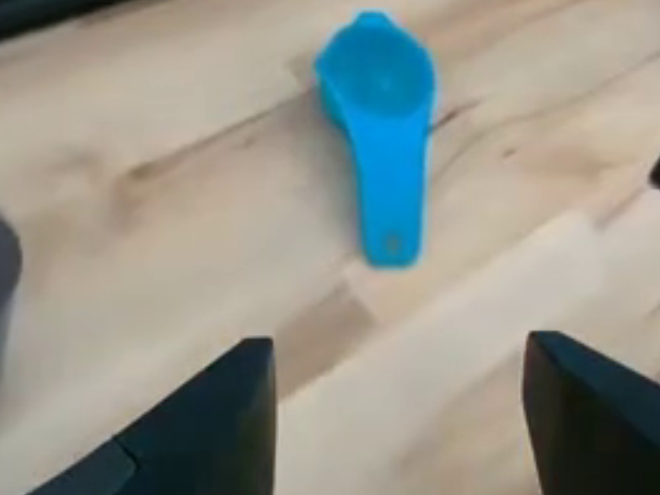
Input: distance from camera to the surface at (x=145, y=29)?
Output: In camera coordinates, the surface at (x=145, y=29) has a depth of 0.445 m.
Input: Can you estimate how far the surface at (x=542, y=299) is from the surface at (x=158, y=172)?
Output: From the surface at (x=158, y=172) to the surface at (x=542, y=299) it is 0.207 m.
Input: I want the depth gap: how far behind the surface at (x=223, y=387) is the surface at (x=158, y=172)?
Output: Relative to the camera, the surface at (x=158, y=172) is deeper than the surface at (x=223, y=387) by 0.311 m.
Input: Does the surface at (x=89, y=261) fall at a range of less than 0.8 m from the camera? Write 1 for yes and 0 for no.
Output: 1
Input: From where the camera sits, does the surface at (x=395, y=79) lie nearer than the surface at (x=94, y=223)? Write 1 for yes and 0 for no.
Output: 0
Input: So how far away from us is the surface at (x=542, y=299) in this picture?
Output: The surface at (x=542, y=299) sits 0.430 m from the camera.
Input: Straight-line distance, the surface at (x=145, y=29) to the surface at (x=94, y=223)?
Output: The direct distance between the surface at (x=145, y=29) and the surface at (x=94, y=223) works out to 0.130 m.
